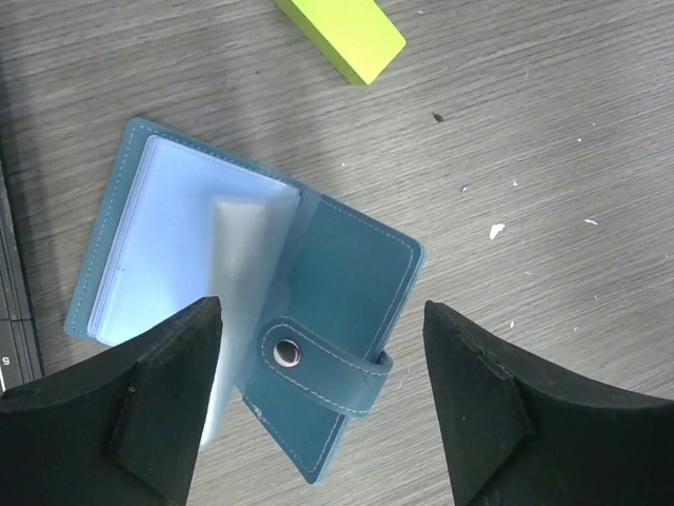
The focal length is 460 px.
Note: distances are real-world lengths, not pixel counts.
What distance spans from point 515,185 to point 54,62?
0.228 metres

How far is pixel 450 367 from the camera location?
118 mm

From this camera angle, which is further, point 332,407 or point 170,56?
point 170,56

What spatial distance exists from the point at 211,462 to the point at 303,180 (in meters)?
0.164

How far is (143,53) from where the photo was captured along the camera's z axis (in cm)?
18.6

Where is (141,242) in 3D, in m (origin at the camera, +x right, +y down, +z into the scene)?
(-0.086, -0.004, 0.197)

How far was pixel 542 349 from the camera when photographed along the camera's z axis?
29.3cm

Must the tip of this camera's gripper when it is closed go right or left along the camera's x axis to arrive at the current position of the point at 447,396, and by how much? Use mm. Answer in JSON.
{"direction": "right", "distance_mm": 35}

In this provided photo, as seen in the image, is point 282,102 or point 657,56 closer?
point 282,102

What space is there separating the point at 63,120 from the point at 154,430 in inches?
5.94

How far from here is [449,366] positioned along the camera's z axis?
0.388 ft

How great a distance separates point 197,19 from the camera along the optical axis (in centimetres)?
18.8

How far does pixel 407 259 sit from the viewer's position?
16.1 cm

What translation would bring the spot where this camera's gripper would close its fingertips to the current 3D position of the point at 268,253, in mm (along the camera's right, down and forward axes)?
(-25, -18, 53)

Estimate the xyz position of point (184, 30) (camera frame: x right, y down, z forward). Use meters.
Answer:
(-0.064, -0.093, 0.188)

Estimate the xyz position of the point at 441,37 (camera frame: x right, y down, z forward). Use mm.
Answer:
(50, -103, 218)

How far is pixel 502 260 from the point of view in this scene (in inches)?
10.43

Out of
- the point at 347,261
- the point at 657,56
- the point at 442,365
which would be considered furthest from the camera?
the point at 657,56

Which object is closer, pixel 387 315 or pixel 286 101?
pixel 387 315

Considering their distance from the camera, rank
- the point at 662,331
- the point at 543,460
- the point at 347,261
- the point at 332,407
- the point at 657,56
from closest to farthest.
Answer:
1. the point at 543,460
2. the point at 332,407
3. the point at 347,261
4. the point at 657,56
5. the point at 662,331

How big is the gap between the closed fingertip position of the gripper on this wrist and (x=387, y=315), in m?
0.028

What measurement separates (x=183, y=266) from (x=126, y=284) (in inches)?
1.05

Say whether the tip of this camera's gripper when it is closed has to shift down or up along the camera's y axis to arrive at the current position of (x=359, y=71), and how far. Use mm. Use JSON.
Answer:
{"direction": "up", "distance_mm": 94}

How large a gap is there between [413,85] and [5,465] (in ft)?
0.701

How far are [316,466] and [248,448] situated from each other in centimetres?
9.3

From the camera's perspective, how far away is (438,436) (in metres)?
0.290

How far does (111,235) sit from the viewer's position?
0.654 ft
